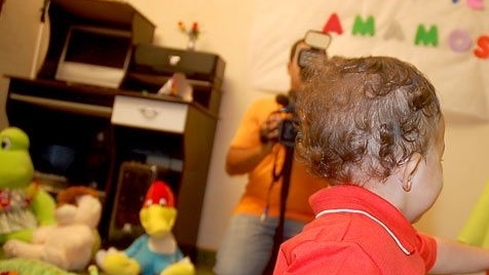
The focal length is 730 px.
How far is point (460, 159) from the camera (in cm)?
301.8
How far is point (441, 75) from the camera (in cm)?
298.6
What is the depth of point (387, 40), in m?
3.010
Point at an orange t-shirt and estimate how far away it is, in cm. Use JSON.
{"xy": [268, 168], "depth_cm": 273.9}
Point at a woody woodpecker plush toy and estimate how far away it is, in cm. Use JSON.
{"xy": [151, 245], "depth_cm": 258.2}
